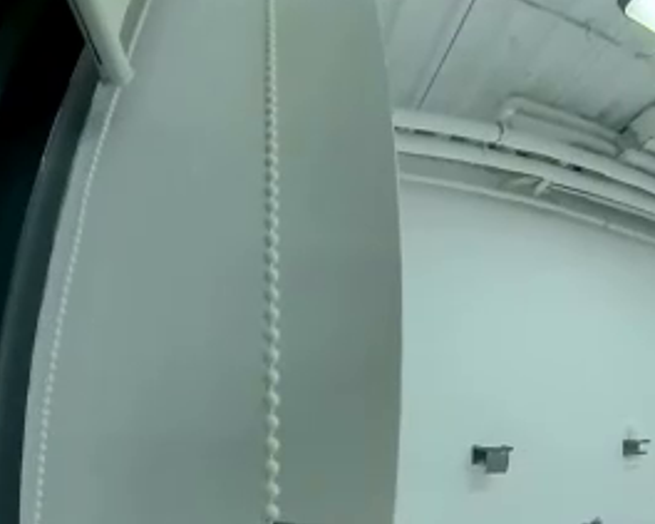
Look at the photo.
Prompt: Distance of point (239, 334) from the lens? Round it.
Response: 21 centimeters

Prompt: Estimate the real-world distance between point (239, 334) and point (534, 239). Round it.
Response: 232 centimeters

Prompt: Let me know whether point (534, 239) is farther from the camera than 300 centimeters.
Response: no

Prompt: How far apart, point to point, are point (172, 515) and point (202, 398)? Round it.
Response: 7 centimeters

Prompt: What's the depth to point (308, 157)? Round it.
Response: 26 centimeters

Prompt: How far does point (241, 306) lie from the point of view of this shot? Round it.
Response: 22 centimeters

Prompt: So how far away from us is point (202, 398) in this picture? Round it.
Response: 19 centimeters

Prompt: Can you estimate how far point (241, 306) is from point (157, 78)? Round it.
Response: 20 centimeters

